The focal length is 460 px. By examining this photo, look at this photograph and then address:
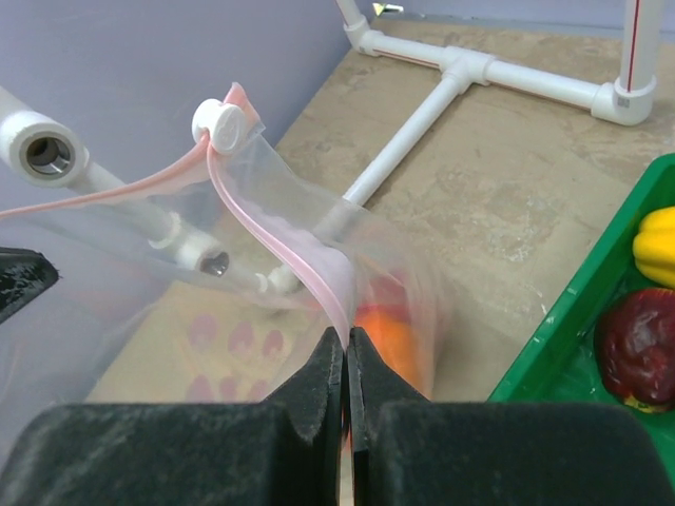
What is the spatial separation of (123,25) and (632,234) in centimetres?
52.7

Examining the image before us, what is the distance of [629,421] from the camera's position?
33 mm

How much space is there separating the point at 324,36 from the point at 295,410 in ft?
2.233

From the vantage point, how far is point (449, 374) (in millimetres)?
401

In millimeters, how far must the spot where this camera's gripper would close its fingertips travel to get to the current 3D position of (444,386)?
281

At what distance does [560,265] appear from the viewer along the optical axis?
405mm

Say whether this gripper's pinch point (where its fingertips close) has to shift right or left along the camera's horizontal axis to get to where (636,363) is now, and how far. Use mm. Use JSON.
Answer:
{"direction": "right", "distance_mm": 190}

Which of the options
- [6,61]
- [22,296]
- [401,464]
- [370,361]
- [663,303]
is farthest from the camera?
[6,61]

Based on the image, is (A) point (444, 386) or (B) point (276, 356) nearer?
(A) point (444, 386)

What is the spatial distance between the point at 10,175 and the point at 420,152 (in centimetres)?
43.2

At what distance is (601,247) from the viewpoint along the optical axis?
0.337 m

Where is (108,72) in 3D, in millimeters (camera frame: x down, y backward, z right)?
(-193, -494, -244)

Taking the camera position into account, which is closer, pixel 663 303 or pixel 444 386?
pixel 663 303

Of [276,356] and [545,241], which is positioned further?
[276,356]

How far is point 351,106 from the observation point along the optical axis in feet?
2.058

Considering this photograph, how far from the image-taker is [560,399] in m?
0.354

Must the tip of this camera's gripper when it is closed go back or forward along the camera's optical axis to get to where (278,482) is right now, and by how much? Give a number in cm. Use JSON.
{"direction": "back", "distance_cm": 11.2}

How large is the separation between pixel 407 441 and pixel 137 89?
0.574 metres

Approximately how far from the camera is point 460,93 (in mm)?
540

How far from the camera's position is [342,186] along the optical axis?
56.4cm

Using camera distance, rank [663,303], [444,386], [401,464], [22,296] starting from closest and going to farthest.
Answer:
1. [401,464]
2. [22,296]
3. [663,303]
4. [444,386]

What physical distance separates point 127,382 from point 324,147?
38.4 cm

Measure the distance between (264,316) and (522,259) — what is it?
27.8 centimetres

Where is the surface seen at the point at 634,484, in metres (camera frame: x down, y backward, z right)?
(0.016, -0.029, 0.020)

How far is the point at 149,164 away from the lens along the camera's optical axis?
558mm

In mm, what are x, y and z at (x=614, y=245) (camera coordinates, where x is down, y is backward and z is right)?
(-6, -335, 208)

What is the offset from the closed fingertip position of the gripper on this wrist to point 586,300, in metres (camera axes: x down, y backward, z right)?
(0.008, -0.193, 0.187)
